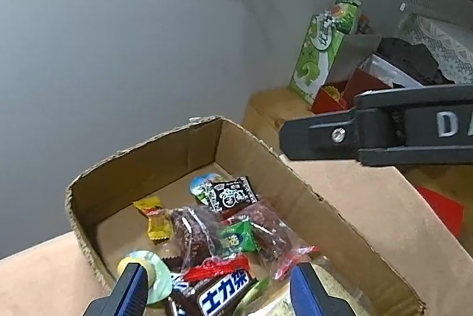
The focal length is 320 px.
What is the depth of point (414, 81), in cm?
75.4
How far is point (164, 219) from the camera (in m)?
0.260
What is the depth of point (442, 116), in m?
0.063
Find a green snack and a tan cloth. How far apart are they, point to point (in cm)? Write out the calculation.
Green snack: pixel (238, 239), depth: about 25.3 cm
Tan cloth: pixel (44, 283), depth: about 23.2 cm
Offset across the image: about 16.7 cm
Depth offset = 25.3 - 23.2 = 2.1 cm
Distance = sqrt(offset across the image^2 + depth offset^2) = sqrt(16.7^2 + 2.1^2) = 16.8 cm
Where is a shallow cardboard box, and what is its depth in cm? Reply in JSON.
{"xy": [162, 166], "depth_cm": 29.2}
